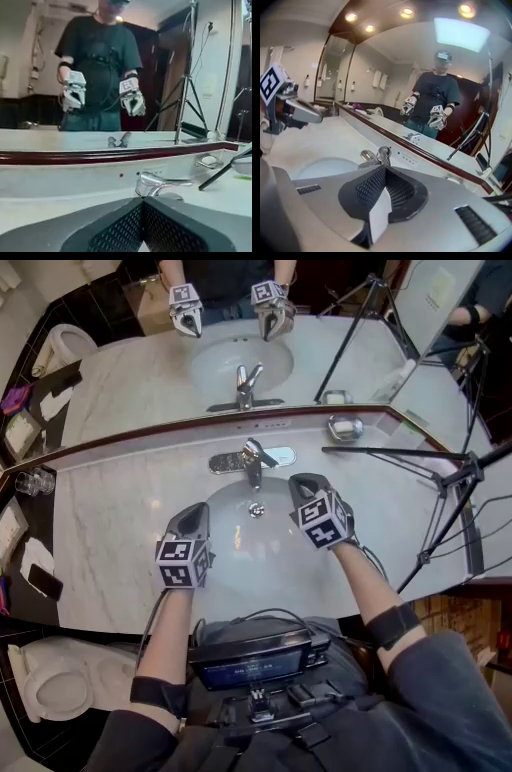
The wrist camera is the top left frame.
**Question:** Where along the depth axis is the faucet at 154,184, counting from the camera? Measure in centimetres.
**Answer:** 29.9cm.

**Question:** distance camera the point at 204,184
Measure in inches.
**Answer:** 17.0in.

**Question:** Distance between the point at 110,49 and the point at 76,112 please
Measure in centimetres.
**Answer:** 43.9cm.

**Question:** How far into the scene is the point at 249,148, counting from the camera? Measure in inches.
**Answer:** 8.2in.

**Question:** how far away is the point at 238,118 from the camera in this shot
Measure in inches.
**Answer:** 30.1in.

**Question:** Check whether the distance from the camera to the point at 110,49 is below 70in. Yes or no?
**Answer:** Yes.

